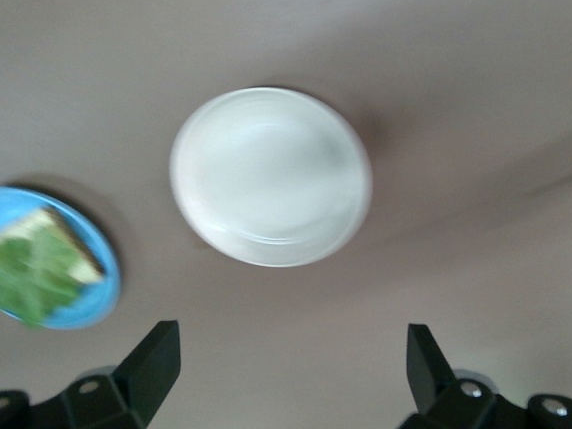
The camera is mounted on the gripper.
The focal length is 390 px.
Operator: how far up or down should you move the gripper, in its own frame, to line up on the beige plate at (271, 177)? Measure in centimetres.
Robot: up: 4.4
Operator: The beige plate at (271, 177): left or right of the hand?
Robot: left
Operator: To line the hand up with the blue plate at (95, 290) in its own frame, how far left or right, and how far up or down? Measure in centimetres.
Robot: left: 27.0 / down: 10.1
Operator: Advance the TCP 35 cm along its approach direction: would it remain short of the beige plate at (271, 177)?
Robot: nope
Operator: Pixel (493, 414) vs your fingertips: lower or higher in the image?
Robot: lower
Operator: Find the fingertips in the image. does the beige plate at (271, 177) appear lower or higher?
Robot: higher
